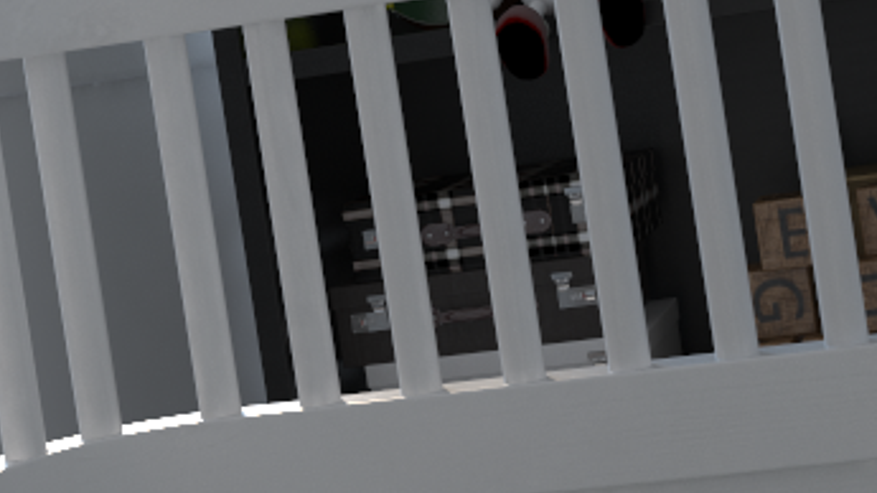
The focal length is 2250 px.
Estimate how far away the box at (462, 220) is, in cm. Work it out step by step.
Edges: (348, 244), (660, 192)
Physical size: about 24.6 cm
Size in pixels = sqrt((660 - 348)^2 + (244 - 192)^2) = 316 px
Distance from the camera = focal length * physical size / size in pixels = 2250 * 24.6 / 316 = 175.2 cm
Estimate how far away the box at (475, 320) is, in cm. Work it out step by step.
Edges: (347, 374), (666, 342)
Physical size: about 24.9 cm
Size in pixels = sqrt((666 - 347)^2 + (374 - 342)^2) = 321 px
Distance from the camera = focal length * physical size / size in pixels = 2250 * 24.9 / 321 = 174.5 cm
